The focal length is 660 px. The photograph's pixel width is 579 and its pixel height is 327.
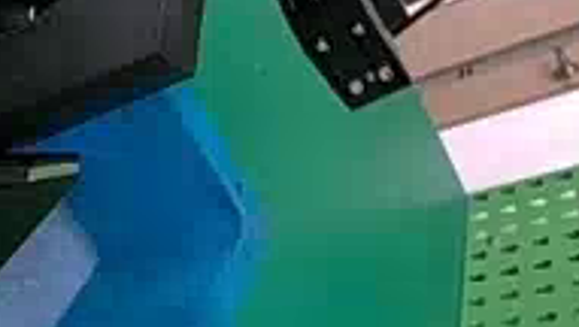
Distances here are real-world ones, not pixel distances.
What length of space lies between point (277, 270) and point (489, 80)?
1.33m

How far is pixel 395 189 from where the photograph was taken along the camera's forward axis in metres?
0.87

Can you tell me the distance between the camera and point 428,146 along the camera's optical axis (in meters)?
1.06

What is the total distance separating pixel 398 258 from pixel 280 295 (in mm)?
280

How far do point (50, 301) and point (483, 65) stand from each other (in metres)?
1.68

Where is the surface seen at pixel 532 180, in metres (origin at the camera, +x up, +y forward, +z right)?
(-0.029, 1.117, 0.422)

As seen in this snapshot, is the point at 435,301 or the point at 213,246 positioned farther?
the point at 435,301

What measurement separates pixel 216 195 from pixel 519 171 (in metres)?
1.11

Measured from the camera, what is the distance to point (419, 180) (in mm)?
973

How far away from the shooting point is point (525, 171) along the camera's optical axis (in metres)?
1.33

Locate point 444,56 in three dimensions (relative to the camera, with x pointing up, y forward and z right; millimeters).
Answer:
(334, 1982, 481)

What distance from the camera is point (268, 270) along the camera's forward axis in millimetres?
557

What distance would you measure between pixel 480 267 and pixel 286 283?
524 mm

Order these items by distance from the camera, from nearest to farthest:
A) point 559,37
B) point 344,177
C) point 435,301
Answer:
1. point 344,177
2. point 435,301
3. point 559,37

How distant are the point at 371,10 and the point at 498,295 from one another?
2.383 ft

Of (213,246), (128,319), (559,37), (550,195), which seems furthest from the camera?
(559,37)

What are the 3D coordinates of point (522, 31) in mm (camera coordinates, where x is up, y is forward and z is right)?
(386, 1848, 686)

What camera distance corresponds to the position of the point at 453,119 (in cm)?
165.3

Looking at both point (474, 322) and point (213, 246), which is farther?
point (474, 322)

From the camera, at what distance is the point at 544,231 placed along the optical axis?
99.6 centimetres

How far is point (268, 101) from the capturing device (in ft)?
2.11

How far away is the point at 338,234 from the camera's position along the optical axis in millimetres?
690
